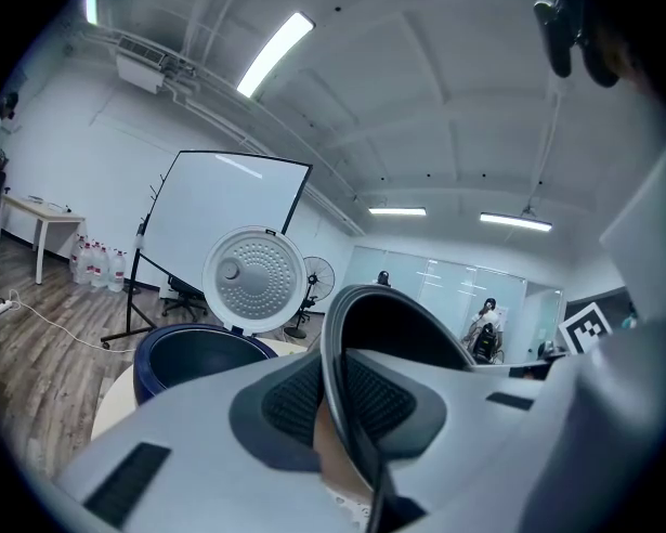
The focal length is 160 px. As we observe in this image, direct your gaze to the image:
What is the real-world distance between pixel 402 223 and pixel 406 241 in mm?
553

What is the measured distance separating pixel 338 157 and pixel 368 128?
3.840 feet

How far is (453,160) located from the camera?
2136 millimetres

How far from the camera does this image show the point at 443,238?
3.429 m

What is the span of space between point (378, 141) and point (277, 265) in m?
3.289

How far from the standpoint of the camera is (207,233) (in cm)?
80.2

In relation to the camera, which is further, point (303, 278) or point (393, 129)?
point (393, 129)

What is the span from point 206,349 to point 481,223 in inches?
185.40

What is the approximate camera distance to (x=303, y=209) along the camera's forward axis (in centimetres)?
366.7

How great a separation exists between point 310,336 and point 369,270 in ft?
7.867

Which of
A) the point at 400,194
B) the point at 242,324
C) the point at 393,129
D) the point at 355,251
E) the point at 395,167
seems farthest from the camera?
the point at 355,251

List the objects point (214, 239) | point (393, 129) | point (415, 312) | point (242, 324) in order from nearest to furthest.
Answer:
point (415, 312) < point (242, 324) < point (214, 239) < point (393, 129)

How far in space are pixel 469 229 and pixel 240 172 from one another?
4.357 meters

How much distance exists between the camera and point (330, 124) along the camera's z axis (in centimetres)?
243.4

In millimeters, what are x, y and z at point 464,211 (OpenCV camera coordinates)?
(3074, -1301, 3145)

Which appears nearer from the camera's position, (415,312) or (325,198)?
(415,312)

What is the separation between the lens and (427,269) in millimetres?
3483

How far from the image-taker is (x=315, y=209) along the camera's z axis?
392.2 cm

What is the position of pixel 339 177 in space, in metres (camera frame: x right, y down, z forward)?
(0.123, -1.675, 2.838)

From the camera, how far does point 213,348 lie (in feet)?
0.997

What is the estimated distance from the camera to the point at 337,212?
383.4cm

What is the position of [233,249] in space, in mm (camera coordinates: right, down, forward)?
(-254, -44, 378)

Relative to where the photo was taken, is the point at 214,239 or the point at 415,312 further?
the point at 214,239
